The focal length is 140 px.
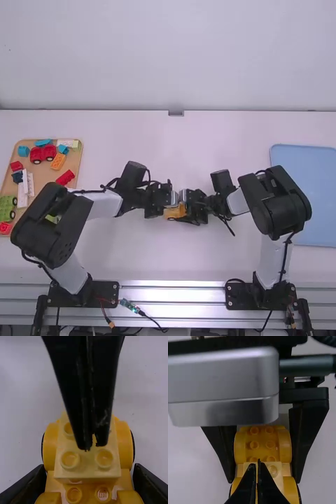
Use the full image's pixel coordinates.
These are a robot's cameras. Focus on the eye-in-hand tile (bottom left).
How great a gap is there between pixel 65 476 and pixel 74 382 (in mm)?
47

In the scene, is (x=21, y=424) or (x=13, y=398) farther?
(x=13, y=398)

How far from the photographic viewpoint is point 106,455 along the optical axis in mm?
70

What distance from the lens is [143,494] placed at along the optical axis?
0.248 ft

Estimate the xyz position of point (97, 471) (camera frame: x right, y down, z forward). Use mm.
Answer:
(6, 25, 67)

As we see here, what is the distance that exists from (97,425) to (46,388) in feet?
0.41

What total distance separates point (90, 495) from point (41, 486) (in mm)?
32

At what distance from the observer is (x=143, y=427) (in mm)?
127

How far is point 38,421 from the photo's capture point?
0.446 ft

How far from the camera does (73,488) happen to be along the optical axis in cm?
7.6

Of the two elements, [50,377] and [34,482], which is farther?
[50,377]

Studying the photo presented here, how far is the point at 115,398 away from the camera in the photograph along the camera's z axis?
0.15 meters

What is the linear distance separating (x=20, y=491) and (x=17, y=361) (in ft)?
0.63

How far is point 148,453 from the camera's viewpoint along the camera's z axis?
0.369 ft

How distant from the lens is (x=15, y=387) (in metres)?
0.17

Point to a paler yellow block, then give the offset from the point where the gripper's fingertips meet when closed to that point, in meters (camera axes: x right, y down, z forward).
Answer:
(86,466), offset (-0.003, -0.013, -0.027)

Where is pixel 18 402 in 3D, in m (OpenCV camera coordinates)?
(-0.071, -0.019, 0.152)

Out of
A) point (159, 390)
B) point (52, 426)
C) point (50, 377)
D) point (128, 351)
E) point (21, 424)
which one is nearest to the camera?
point (52, 426)
